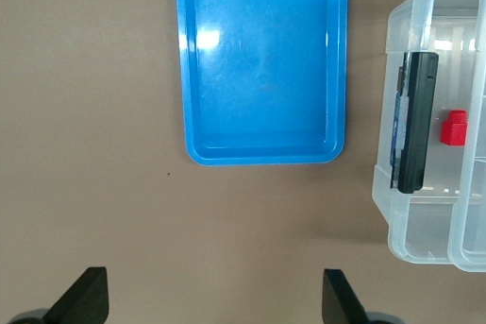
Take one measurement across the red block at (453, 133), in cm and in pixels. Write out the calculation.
Physical size ≈ 5.9 cm
Edges: (452, 146), (455, 110)
Size in pixels = √((455 − 452)² + (146 − 110)²) = 36 px
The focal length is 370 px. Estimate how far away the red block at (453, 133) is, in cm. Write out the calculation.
Depth = focal length × physical size ÷ size in pixels = 370 × 5.9 ÷ 36 = 60.6 cm
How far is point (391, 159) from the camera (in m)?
0.512
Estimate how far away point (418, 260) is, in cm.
49.4
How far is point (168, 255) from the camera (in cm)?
69.9
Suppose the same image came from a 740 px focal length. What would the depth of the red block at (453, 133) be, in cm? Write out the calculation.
Depth = focal length × physical size ÷ size in pixels = 740 × 5.9 ÷ 36 = 121.3 cm
